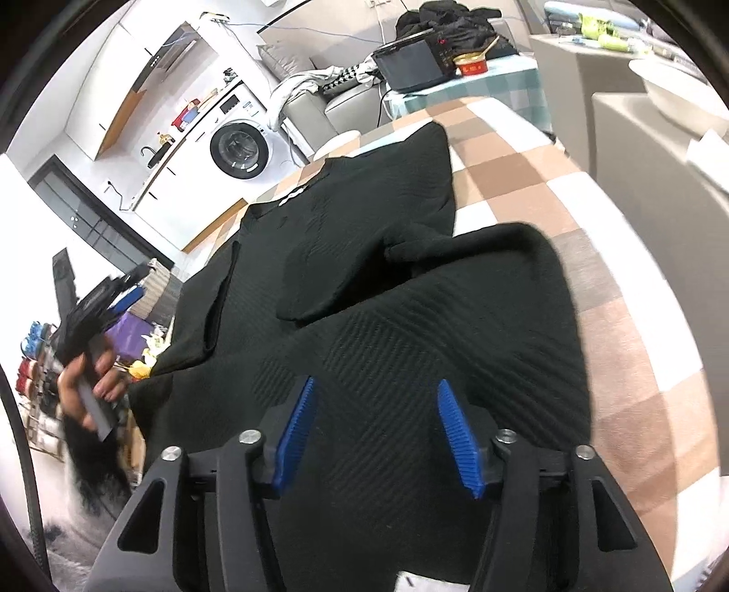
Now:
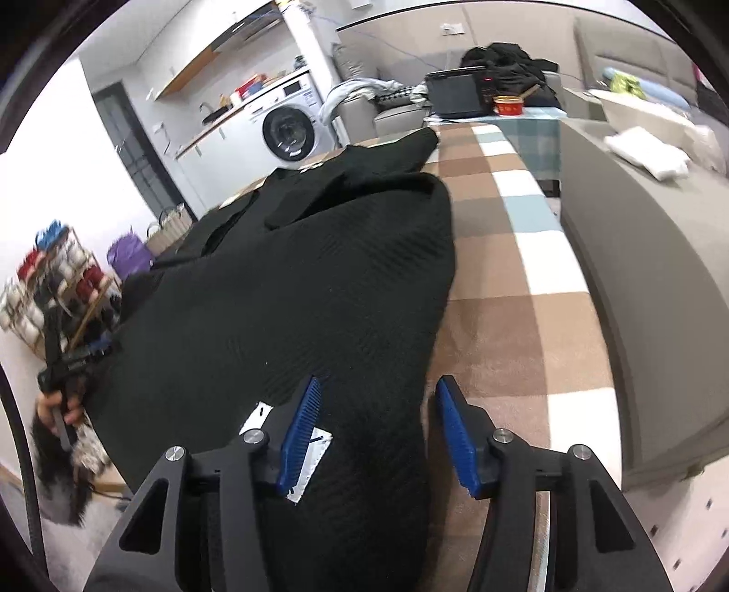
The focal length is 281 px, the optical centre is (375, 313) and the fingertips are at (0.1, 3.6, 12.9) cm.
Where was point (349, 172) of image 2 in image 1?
[392, 235]
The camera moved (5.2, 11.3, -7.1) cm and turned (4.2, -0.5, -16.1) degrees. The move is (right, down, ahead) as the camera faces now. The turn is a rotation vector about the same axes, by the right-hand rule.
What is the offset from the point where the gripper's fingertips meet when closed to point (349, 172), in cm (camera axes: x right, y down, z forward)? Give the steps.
Same point in image 1: (392, 235)
Lens distortion: too large to triangulate
Depth ≈ 27.0 cm
Right of the camera ≈ -2.7 cm
Down from the camera ≈ -14.8 cm
Offset = (right, down, depth) − fingertips = (-2.7, -14.8, 27.0) − (0.1, 3.6, 12.9) = (-2.8, -18.4, 14.1) cm
Between the fingers? no
